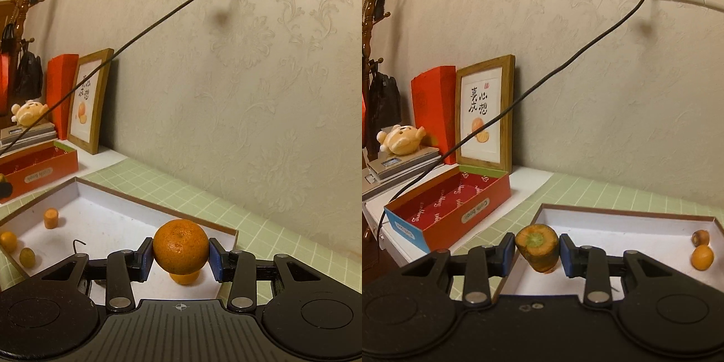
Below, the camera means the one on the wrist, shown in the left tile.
### How much is the width of the mandarin at x=181, y=245? In millimetres, please. Just the number.
36

### What's the camera's distance to the mandarin at x=181, y=245? In millimetres, please. Just the number.
121

